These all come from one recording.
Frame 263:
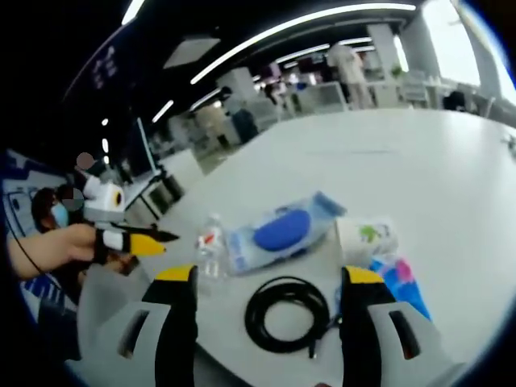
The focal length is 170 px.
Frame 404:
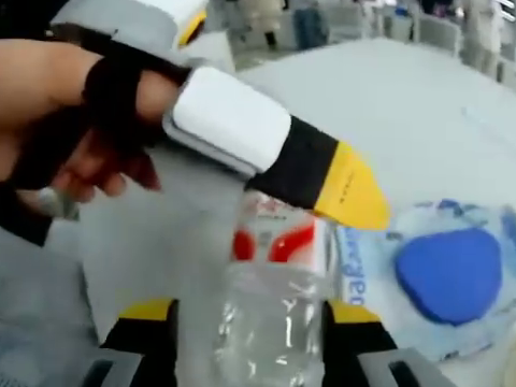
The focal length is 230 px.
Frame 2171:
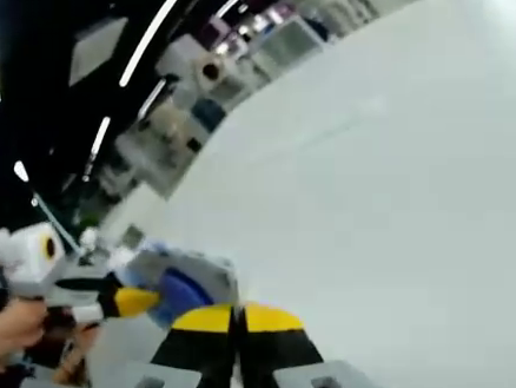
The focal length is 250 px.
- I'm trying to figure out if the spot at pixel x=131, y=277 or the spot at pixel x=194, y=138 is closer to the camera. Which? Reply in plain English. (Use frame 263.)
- When the spot at pixel x=131, y=277 and the spot at pixel x=194, y=138 are compared by distance to the camera, the closer is the spot at pixel x=131, y=277.
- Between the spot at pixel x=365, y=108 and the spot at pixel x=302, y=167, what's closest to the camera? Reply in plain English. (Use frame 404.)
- Measured from the camera, the closer of the spot at pixel x=365, y=108 and the spot at pixel x=302, y=167 is the spot at pixel x=302, y=167.
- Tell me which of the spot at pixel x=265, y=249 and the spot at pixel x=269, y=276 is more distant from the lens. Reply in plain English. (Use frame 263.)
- In terms of distance to the camera, between the spot at pixel x=265, y=249 and the spot at pixel x=269, y=276 the larger belongs to the spot at pixel x=265, y=249.
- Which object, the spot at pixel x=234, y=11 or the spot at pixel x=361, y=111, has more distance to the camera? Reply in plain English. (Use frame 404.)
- Between the spot at pixel x=234, y=11 and the spot at pixel x=361, y=111, the more distant from the lens is the spot at pixel x=234, y=11.
